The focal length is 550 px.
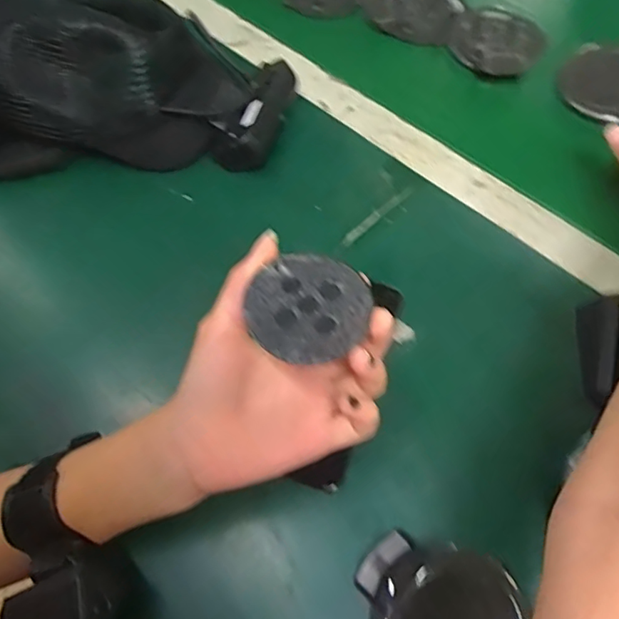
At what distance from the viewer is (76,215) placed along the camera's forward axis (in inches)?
20.82

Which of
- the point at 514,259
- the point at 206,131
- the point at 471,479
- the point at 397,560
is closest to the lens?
the point at 397,560

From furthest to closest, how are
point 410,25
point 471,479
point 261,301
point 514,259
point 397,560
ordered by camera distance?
point 410,25 → point 514,259 → point 471,479 → point 397,560 → point 261,301

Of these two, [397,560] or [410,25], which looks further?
[410,25]

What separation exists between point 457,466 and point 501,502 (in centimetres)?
3.6

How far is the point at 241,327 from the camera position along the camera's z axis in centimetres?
28.0

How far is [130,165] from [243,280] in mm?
271

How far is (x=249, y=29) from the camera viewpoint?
0.577m

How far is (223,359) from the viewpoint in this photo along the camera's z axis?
0.279 m

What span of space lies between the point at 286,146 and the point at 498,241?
20.2 cm

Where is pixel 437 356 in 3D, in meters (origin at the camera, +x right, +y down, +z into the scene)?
(0.096, 0.035, 0.412)

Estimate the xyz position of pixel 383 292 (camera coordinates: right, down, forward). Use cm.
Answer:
(5.5, -1.3, 41.3)

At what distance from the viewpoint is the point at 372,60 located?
0.611 meters

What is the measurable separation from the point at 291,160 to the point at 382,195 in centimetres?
8.9

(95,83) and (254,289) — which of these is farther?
(95,83)

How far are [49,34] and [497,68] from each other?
0.386m

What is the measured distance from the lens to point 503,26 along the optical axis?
538mm

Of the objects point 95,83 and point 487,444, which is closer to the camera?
point 487,444

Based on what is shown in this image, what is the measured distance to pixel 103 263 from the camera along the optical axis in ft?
1.818

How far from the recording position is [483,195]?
0.455 m

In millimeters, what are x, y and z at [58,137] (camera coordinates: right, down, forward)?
(-211, -145, 463)

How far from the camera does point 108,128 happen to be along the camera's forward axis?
464 mm

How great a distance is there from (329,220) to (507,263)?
0.145 m
